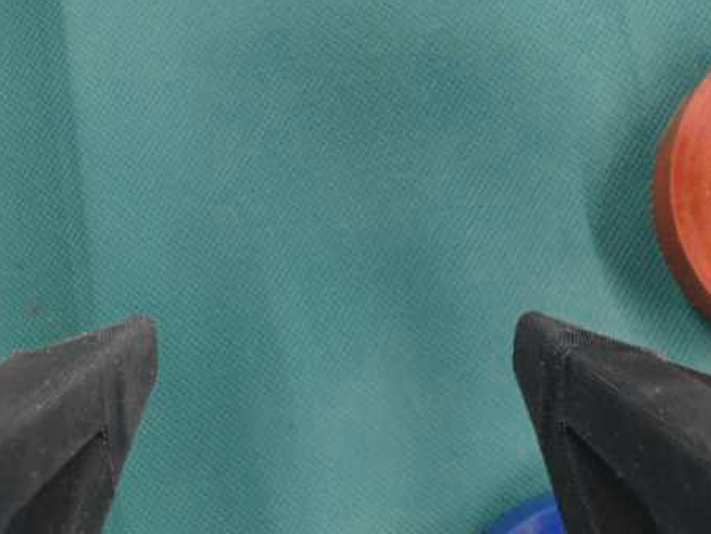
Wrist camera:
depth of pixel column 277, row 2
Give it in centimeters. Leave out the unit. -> 24.2
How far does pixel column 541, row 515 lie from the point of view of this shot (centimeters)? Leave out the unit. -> 21.2
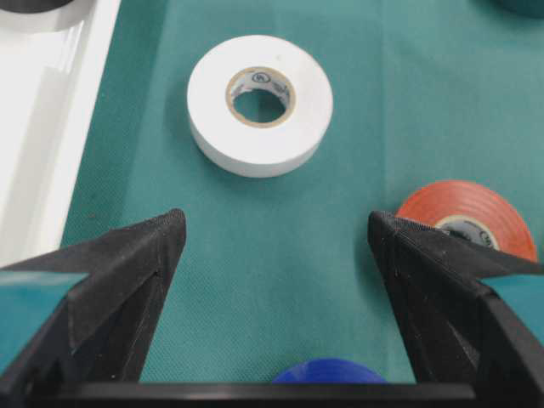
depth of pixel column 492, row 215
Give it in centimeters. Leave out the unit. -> 26.8
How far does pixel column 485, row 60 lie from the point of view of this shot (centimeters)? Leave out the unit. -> 32.3
